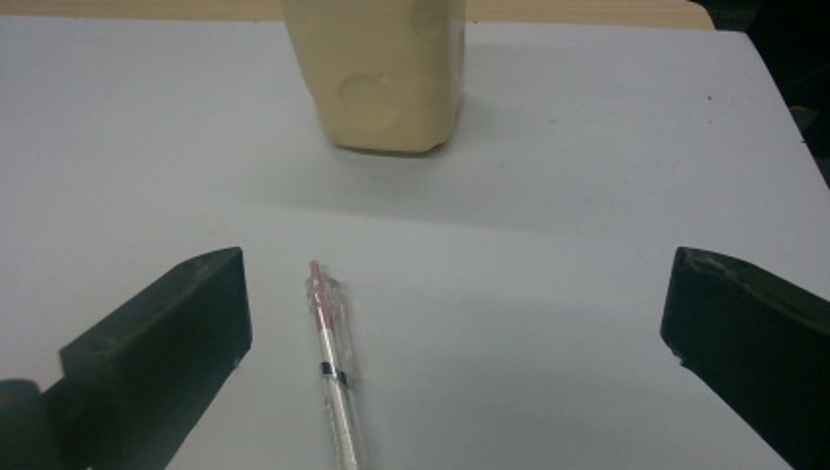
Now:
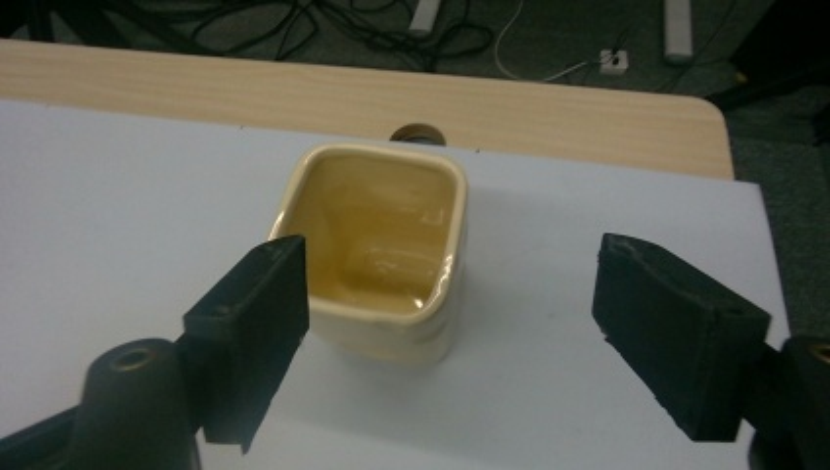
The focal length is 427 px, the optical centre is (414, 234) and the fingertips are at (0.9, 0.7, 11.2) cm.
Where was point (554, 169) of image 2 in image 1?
[549, 30]
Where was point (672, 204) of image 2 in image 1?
[661, 49]
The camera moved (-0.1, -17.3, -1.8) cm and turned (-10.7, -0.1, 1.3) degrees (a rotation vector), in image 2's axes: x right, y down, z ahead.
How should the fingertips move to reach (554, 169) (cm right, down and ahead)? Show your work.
In image 1: (549, 30)
Lens distortion: small
With the camera's turn undone = (549, 30) rotated by (10.7, 0.1, -1.3) degrees = (560, -83)
Shift in y = -83 - 169 = -252 px
Pixels from centre = -83 - 234 = -317 px
Depth = (focal length · move down - pixels from centre · move ahead) / shift = (427 · (-17.3) - (-317) · (-1.8)) / (-252) = (-7387.1 - 570.6) / (-252) = -7957.7 / (-252) = 31.6 cm
Right of the camera = (x - centre x) · depth / focal length = (554 - 414) · 31.6 / 427 = 10.4 cm
Down from the camera = (y - centre y) · depth / focal length = (169 - 234) · 31.6 / 427 = -4.8 cm
From the fingertips = (right, down, depth) - fingertips = (10.4, -4.8, 31.6) - (0.9, 0.7, 11.2) = (9.5, -5.5, 20.4) cm
Between the fingers? no
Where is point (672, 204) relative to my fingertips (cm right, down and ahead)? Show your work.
In image 1: (661, 49)
Lens distortion: small
With the camera's turn undone = (661, 49) rotated by (10.7, 0.1, -1.3) degrees = (684, -62)
Shift in y = -62 - 204 = -266 px
Pixels from centre = -62 - 234 = -296 px
Depth = (focal length · move down - pixels from centre · move ahead) / shift = (427 · (-17.3) - (-296) · (-1.8)) / (-266) = (-7387.1 - 532.8) / (-266) = -7919.9 / (-266) = 29.8 cm
Right of the camera ≈ 18.2 cm
Down from the camera ≈ -2.1 cm
From the fingertips = (right, down, depth) - fingertips = (18.2, -2.1, 29.8) - (0.9, 0.7, 11.2) = (17.3, -2.8, 18.6) cm
Between the fingers? no
